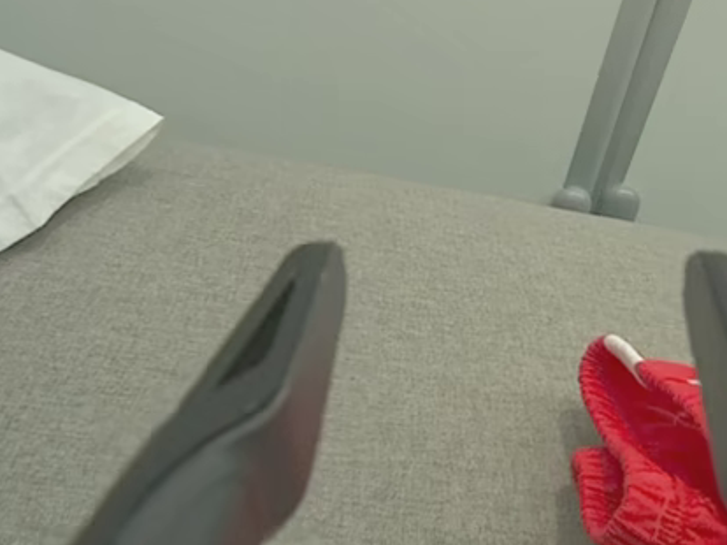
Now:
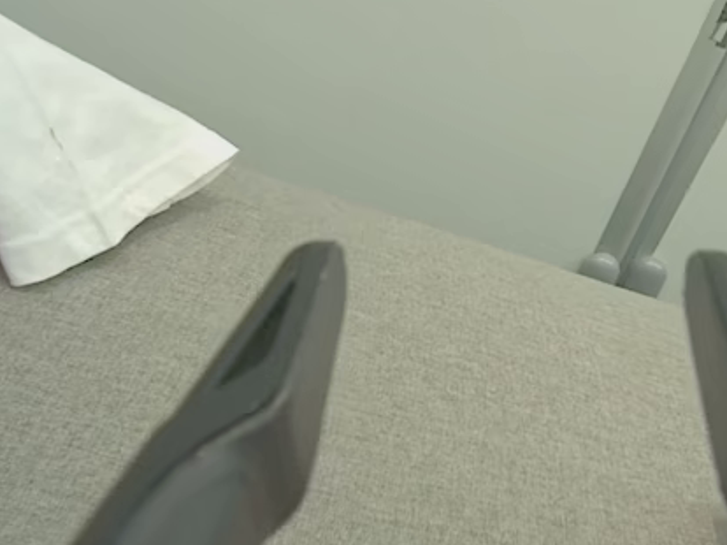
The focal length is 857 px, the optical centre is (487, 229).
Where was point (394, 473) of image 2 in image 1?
[351, 416]
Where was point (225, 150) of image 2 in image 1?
[149, 119]
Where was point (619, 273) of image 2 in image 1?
[589, 204]
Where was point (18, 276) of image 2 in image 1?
out of view
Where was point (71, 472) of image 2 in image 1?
[9, 454]
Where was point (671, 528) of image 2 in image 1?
hidden
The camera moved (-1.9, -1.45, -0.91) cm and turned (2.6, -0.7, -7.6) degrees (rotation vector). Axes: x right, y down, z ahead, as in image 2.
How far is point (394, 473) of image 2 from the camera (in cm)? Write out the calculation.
In image 1: (351, 416)
Lens distortion: small
With the camera's turn undone = (351, 416) rotated by (-2.6, 0.7, 7.6) degrees = (334, 437)
Parallax in x = 334 - 394 = -60 px
Pixels from centre = 334 - 487 = -153 px
Depth = (focal length * move right - pixels from centre * move ahead) / parallax = (857 * (-1.9) - (-153) * (-0.91)) / (-60) = (-1628.3 - 139.23) / (-60) = -1767.53 / (-60) = 29.5 cm
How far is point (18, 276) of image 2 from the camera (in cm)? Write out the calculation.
In image 1: out of view, so can't triangulate
Depth: about 29.9 cm
